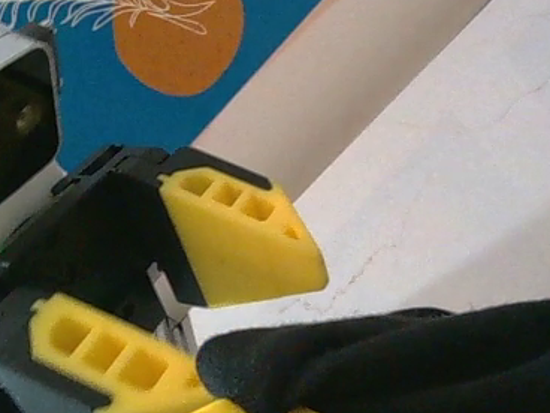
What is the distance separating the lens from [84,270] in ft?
0.65

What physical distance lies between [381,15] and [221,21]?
0.696ft

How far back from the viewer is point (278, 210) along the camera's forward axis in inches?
7.69

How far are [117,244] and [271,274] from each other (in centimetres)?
5.8

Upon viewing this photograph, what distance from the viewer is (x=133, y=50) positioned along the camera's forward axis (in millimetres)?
688

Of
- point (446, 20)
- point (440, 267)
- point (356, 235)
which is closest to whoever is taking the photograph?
point (440, 267)

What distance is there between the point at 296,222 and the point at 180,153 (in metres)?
0.05

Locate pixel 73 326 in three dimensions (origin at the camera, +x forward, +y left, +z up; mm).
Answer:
(154, 54, -32)

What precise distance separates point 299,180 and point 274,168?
42 mm

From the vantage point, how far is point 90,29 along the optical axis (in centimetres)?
66.7

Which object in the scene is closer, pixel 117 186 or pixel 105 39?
pixel 117 186

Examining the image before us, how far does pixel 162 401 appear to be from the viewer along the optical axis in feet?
0.46

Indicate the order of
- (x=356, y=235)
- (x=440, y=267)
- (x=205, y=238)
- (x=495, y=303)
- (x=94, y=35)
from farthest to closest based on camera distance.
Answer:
(x=94, y=35) → (x=356, y=235) → (x=440, y=267) → (x=495, y=303) → (x=205, y=238)

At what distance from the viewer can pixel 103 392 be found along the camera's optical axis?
5.47 inches

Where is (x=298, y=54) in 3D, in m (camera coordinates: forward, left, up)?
(0.752, -0.029, 0.193)

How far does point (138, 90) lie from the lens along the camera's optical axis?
70.6 centimetres

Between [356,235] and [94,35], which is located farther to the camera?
[94,35]

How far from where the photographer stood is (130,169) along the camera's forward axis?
0.20m

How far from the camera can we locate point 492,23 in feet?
2.21

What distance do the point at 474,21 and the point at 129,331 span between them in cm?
66.4

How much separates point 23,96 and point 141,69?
0.56 m

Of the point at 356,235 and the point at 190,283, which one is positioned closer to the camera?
the point at 190,283

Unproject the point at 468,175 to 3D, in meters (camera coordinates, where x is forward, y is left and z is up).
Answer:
(0.538, -0.175, 0.028)
